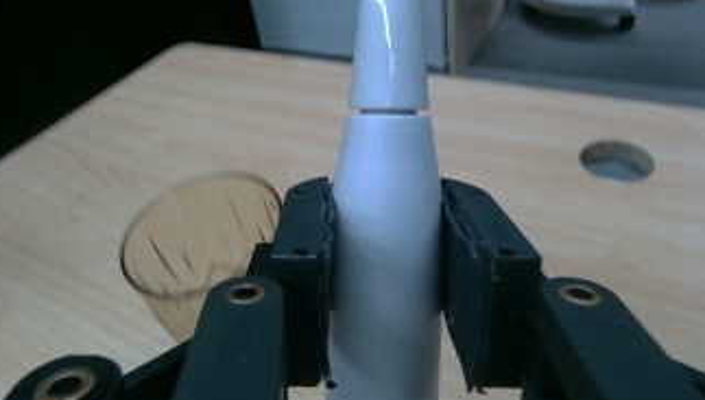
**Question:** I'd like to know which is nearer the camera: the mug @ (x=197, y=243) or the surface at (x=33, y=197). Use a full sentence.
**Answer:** Comparing the mug @ (x=197, y=243) with the surface at (x=33, y=197), the nearer to the camera is the mug @ (x=197, y=243).

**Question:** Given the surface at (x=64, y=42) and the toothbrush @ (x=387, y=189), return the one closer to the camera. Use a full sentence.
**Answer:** From the camera's viewpoint, the closer of the surface at (x=64, y=42) and the toothbrush @ (x=387, y=189) is the toothbrush @ (x=387, y=189).

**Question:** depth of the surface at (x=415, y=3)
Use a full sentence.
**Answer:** From where the picture was taken, the surface at (x=415, y=3) is about 91 millimeters away.

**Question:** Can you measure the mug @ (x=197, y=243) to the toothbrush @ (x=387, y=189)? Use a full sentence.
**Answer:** A straight line from the mug @ (x=197, y=243) to the toothbrush @ (x=387, y=189) would be 178 millimeters long.

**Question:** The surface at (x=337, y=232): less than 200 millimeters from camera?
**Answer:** yes

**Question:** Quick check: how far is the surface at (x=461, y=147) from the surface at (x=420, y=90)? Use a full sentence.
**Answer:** As the crow flies, the surface at (x=461, y=147) to the surface at (x=420, y=90) is 309 millimeters.

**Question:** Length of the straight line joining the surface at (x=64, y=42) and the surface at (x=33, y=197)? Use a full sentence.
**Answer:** The real-world distance between the surface at (x=64, y=42) and the surface at (x=33, y=197) is approximately 932 millimeters.

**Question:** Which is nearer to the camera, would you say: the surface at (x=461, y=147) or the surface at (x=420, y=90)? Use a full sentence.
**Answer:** When the surface at (x=461, y=147) and the surface at (x=420, y=90) are compared by distance to the camera, the closer is the surface at (x=420, y=90).

